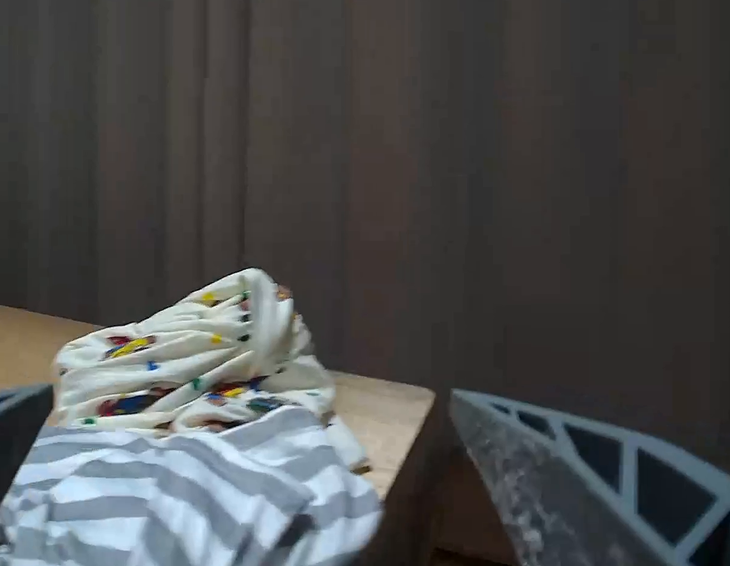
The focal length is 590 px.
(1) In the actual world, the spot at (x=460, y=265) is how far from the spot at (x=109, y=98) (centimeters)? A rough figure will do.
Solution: around 81 centimeters
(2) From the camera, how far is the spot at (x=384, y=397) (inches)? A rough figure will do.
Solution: around 22 inches
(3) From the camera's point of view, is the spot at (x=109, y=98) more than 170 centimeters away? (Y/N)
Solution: N
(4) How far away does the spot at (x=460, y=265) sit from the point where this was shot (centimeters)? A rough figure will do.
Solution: around 110 centimeters
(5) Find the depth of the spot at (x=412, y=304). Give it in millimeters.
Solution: around 1129 millimeters
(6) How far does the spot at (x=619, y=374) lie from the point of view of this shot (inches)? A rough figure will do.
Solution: around 42 inches
